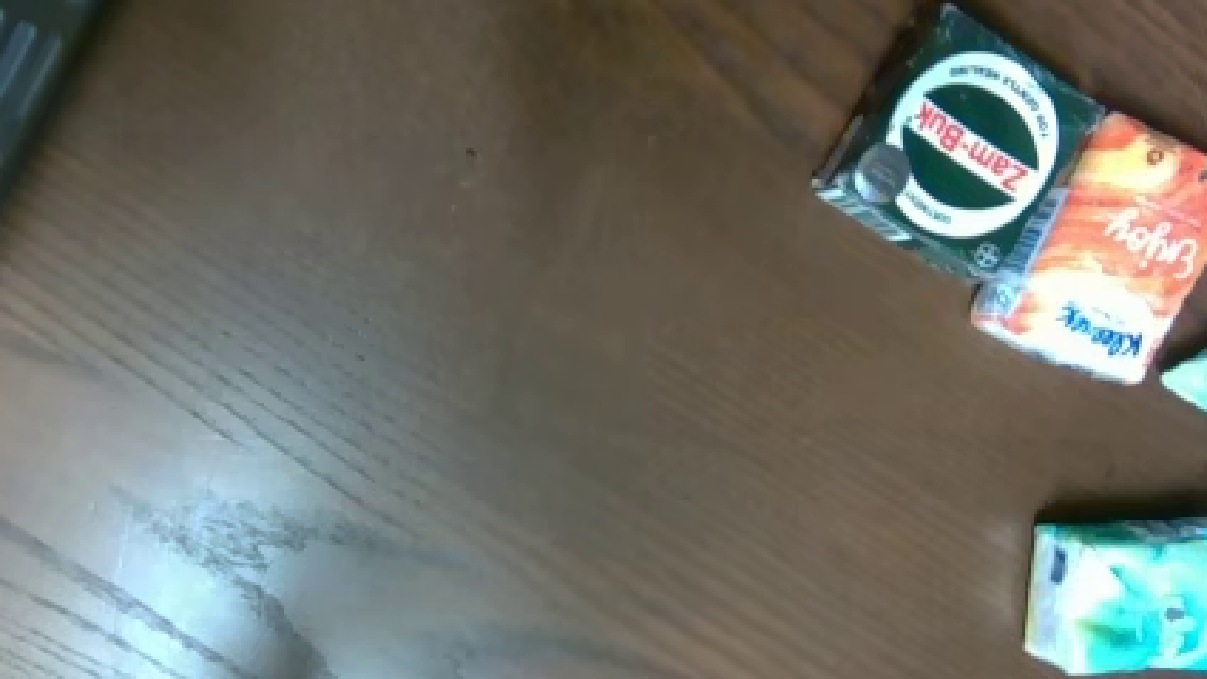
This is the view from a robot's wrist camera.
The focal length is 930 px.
Before the grasp: does the green Zam-Buk box at 961,143 fit within a 4.9 cm grip aperture?
[1] No
[2] Yes
1
what depth is the green Zam-Buk box at 961,143 at
[1] 16.8 cm
[2] 28.8 cm
[3] 9.8 cm
2
Distance from the green tissue pack at 1151,592 to the green Zam-Buk box at 961,143?
[1] 42.6 cm
[2] 10.8 cm
[3] 26.9 cm
[4] 17.0 cm
4
In this picture, how far from the camera is the green tissue pack at 1151,592?
[1] 31.9 cm
[2] 14.6 cm
[3] 6.7 cm
1
